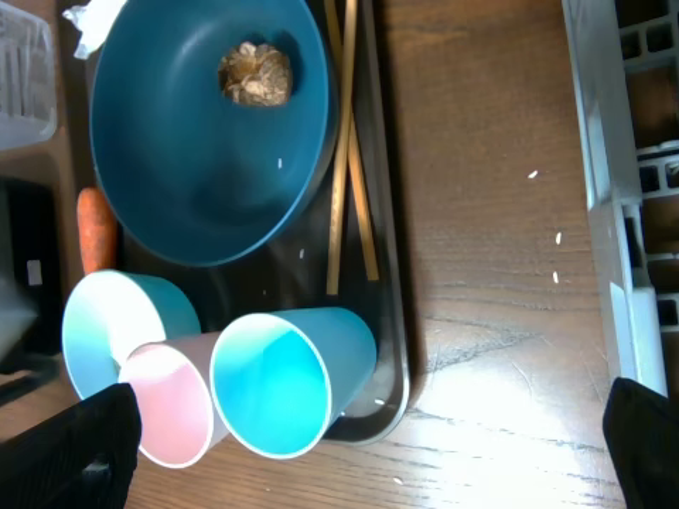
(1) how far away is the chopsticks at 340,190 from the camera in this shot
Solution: The range from the camera to the chopsticks at 340,190 is 30.1 cm.
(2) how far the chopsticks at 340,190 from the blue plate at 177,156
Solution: The segment joining the chopsticks at 340,190 and the blue plate at 177,156 has a length of 14.8 cm.
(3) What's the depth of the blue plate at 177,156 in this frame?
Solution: In this image, the depth of the blue plate at 177,156 is roughly 36.9 cm.
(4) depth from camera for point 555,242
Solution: The distance from the camera to point 555,242 comes out to 25.3 cm.
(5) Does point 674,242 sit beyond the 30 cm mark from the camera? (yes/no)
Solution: no
